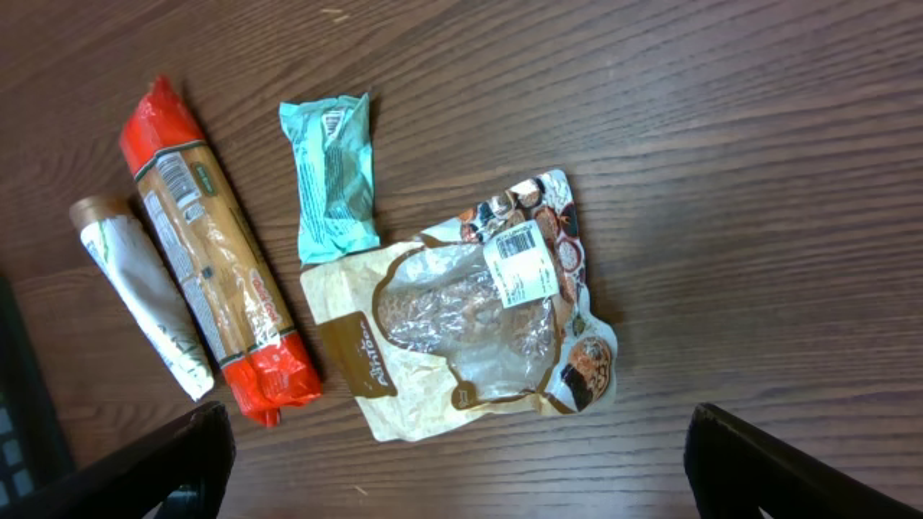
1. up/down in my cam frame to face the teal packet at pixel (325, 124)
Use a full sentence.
From the wrist cam's viewpoint, getting the tool on the teal packet at pixel (325, 124) means going up.
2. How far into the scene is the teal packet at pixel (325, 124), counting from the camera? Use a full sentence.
The teal packet at pixel (325, 124) sits 330 mm from the camera.
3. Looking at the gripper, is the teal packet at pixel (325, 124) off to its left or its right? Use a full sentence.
The side of the gripper that the teal packet at pixel (325, 124) is on is the left.
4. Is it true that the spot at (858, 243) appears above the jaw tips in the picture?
Yes.
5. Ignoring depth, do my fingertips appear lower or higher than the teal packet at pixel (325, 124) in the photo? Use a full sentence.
In the photo, the fingertips appear lower than the teal packet at pixel (325, 124).
